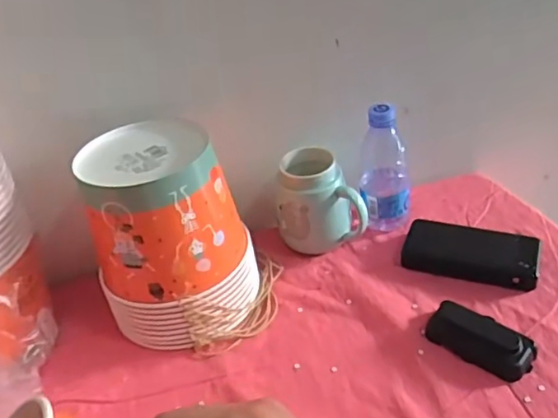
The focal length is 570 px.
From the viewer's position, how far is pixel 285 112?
70.3cm

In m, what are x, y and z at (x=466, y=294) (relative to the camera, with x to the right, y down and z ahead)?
(0.212, 0.096, 0.628)

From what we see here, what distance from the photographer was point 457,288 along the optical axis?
2.088 ft

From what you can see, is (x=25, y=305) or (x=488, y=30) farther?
(x=488, y=30)

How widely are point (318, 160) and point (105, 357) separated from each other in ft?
1.047

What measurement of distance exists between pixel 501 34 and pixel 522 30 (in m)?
0.029

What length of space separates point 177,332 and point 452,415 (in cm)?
28.9

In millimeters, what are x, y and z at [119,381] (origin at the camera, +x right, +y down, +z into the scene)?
(-161, 177, 610)

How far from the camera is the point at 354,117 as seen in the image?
0.708 m

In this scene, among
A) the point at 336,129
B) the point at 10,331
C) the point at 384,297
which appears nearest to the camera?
the point at 10,331

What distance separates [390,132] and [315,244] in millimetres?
163

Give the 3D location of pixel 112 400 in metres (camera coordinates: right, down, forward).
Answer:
(-0.162, 0.189, 0.589)

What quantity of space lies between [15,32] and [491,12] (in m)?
0.560

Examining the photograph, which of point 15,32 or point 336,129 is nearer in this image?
point 15,32

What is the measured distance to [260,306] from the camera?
65.7 cm

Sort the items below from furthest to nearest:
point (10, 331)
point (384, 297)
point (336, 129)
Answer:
1. point (336, 129)
2. point (384, 297)
3. point (10, 331)

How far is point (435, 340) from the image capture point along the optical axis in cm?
57.9

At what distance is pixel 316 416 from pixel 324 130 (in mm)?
344

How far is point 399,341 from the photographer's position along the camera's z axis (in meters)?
0.584

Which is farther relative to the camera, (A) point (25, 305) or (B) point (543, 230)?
(B) point (543, 230)

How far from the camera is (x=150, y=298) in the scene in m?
0.592

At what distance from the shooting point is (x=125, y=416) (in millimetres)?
568

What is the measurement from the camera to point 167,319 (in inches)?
23.94
